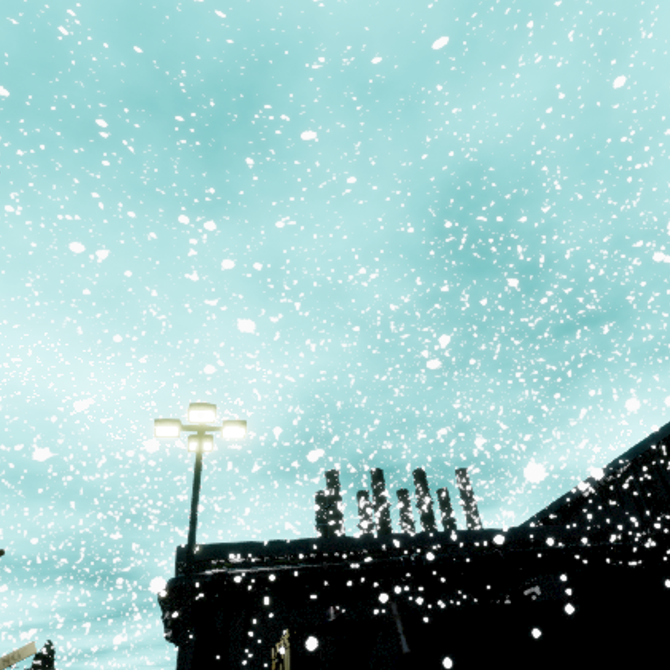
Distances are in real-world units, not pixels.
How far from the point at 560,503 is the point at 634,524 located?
10.7 metres

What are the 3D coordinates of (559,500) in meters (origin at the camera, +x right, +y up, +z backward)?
(19.40, -14.26, -42.13)

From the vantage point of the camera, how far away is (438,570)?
26.8m

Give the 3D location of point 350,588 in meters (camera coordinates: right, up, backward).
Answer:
(0.96, -13.31, -26.88)

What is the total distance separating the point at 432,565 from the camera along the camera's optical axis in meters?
26.8

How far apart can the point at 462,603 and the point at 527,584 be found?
6.49 meters

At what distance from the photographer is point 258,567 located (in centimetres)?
2541

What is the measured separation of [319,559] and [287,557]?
5.80 feet

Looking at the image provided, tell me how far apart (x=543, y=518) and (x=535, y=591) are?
26.1 m

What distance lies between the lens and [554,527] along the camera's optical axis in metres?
30.2

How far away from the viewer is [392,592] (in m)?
26.0

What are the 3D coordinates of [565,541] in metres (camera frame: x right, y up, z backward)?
(14.47, -12.92, -30.54)

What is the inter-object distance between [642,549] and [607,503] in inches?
344

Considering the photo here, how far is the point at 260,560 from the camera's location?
26.8 meters

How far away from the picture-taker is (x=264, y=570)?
25.2m

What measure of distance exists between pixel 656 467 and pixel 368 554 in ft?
70.9

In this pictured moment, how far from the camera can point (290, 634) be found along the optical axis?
936cm

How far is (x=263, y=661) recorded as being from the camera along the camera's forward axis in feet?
79.5
